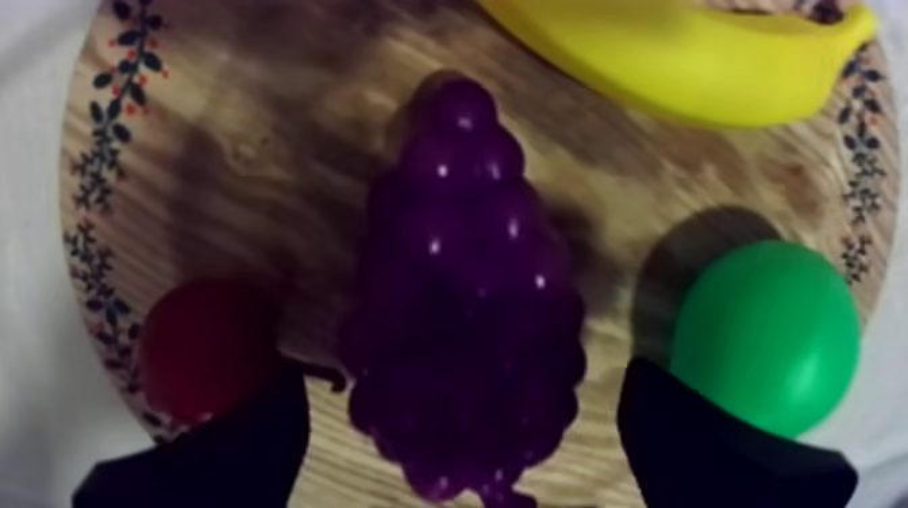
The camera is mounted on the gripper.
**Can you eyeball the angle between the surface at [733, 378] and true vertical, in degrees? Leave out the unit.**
42

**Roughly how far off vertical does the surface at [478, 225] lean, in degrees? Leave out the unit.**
58

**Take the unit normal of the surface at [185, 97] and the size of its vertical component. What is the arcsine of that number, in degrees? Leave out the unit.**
82

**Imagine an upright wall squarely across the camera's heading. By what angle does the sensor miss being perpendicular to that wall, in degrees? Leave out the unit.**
21

